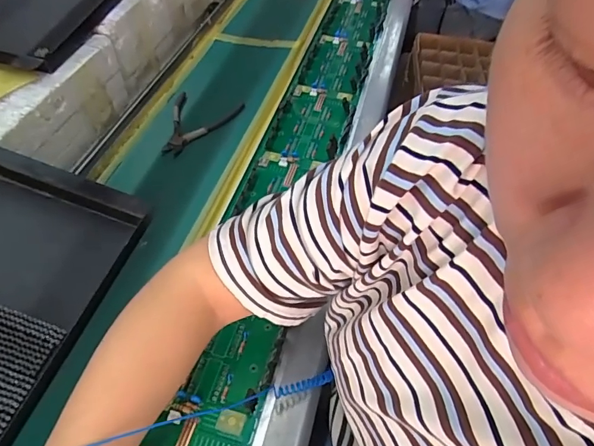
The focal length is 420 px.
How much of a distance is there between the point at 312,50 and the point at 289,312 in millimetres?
580

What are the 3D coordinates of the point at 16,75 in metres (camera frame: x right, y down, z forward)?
(-0.405, -0.212, 0.607)

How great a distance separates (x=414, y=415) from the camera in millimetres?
256

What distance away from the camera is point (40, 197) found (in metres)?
0.515

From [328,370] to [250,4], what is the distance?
0.797 meters

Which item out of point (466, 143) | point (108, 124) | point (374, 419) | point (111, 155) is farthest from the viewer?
point (108, 124)

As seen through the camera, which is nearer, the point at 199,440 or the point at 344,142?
the point at 199,440

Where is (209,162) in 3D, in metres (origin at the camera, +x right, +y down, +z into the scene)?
(-0.129, -0.089, 0.617)

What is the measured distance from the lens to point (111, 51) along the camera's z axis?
704 millimetres

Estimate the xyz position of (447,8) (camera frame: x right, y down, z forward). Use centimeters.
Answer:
(45.2, -64.6, 126.5)

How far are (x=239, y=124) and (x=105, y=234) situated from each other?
26.2 cm

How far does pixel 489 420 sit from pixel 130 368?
0.244 meters

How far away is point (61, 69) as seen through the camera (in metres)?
0.633

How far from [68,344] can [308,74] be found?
563mm

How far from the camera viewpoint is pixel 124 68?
2.495 feet

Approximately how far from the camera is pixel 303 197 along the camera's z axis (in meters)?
0.313

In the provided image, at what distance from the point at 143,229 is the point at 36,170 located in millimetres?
147

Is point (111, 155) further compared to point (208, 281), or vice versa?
point (111, 155)

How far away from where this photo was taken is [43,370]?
39.2cm

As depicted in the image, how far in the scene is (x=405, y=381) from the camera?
0.266 meters

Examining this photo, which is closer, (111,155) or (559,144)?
(559,144)

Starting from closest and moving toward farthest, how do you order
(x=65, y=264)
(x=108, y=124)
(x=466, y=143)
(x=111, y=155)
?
(x=466, y=143) < (x=65, y=264) < (x=111, y=155) < (x=108, y=124)

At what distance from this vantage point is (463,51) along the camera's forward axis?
0.811 metres
